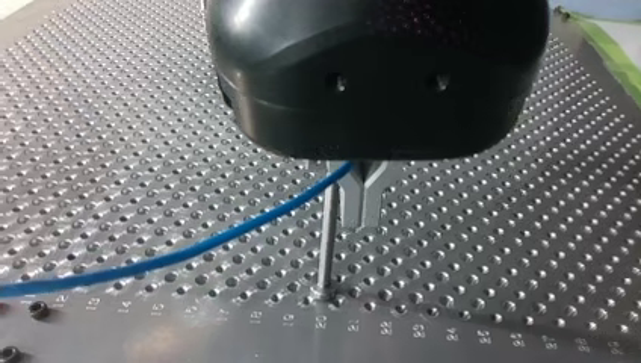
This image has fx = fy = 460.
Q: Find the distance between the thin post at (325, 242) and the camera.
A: roughly 26.7 cm
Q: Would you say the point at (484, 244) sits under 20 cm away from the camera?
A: no
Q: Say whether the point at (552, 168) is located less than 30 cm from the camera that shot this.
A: no
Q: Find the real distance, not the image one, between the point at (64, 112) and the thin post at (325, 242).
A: roughly 32.5 cm
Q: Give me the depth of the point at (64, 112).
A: roughly 44.3 cm
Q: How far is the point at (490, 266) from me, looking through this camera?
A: roughly 32.3 cm
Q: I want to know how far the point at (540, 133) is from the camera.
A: roughly 46.5 cm
